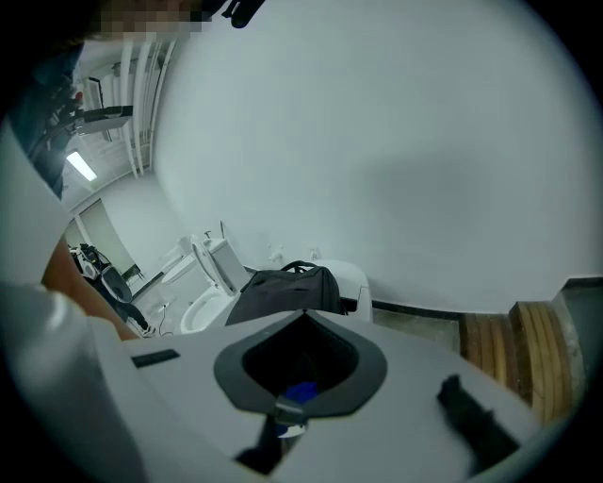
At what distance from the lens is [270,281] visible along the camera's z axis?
0.456 metres

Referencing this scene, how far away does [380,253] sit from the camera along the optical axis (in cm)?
65.2

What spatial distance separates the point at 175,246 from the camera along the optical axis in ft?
8.961

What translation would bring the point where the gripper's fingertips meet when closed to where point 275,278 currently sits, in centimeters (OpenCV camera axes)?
(-8.8, 7.5, 36.3)

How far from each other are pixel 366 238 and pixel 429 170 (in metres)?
0.389

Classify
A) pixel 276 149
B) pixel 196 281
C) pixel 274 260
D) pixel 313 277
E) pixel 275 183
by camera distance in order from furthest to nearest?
pixel 196 281, pixel 274 260, pixel 275 183, pixel 276 149, pixel 313 277

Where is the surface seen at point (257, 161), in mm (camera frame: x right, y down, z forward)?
(-269, -465, 751)

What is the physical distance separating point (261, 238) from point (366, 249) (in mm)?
790

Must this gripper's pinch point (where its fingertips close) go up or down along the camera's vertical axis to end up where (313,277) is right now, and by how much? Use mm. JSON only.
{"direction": "down", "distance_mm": 58}

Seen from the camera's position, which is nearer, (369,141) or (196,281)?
(369,141)

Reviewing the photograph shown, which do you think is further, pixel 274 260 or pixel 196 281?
pixel 196 281

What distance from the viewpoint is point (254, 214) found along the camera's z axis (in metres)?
1.005

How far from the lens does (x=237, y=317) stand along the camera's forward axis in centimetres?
33.2

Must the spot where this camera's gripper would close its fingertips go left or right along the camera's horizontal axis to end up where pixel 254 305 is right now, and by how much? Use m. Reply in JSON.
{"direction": "left", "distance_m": 0.126}

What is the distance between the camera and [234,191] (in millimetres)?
1004

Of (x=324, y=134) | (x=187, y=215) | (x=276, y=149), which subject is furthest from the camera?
(x=187, y=215)

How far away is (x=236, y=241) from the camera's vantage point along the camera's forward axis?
138.0 cm

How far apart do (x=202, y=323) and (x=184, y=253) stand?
1.912 meters

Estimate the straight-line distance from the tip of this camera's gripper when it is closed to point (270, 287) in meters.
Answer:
0.344

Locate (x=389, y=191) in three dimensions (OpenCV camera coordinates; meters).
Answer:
(0.334, -0.191, 0.489)

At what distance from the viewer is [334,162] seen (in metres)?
0.546

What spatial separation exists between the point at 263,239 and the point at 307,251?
0.399 m

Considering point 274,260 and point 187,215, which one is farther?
point 187,215

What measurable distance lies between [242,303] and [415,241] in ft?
2.292

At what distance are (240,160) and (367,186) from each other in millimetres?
786

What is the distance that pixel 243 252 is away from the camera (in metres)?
1.432

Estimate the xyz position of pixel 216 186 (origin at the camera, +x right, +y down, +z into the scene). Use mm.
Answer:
(-766, -482, 1092)
